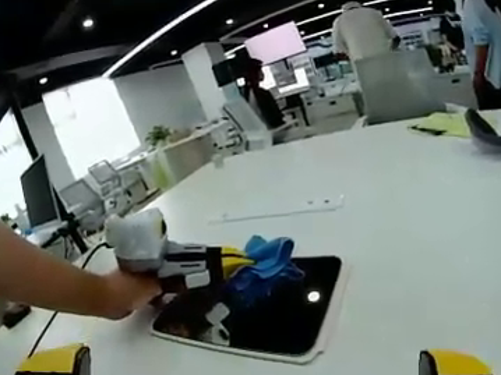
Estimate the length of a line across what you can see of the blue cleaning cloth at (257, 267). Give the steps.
Real size: about 9.7 cm
Opposite edges: (227, 283), (292, 249)
Size in pixels = sqrt((292 - 227)^2 + (283 - 249)^2) = 73 px
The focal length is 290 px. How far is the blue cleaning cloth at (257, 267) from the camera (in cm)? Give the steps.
Distance = focal length * real size / size in pixels = 290 * 9.7 / 73 = 38.5 cm
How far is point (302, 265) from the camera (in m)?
0.374
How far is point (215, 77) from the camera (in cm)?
383.5
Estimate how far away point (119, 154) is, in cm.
490.1
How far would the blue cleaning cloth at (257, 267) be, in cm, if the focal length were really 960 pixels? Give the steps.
Distance = focal length * real size / size in pixels = 960 * 9.7 / 73 = 127.6 cm
